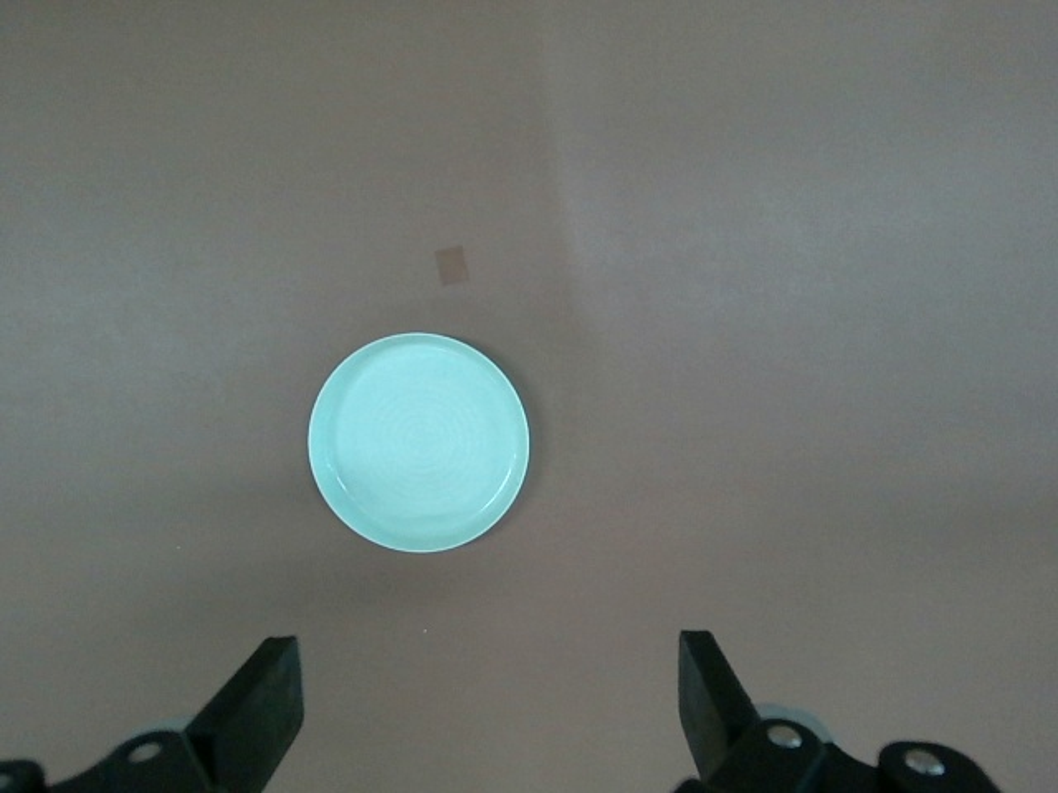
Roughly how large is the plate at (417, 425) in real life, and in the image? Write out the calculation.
Real size: about 18.4 cm
Edge pixels: (309, 442), (528, 442)
Apparent size = 528 - 309 = 219 px
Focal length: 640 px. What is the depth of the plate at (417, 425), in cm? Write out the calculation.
Distance from the camera = focal length * real size / apparent size = 640 * 18.4 / 219 = 53.8 cm
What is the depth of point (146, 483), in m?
0.557
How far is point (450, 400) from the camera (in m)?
0.546
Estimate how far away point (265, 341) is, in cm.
54.6
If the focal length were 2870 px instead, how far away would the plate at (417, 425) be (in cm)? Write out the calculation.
Distance from the camera = focal length * real size / apparent size = 2870 * 18.4 / 219 = 241.1 cm
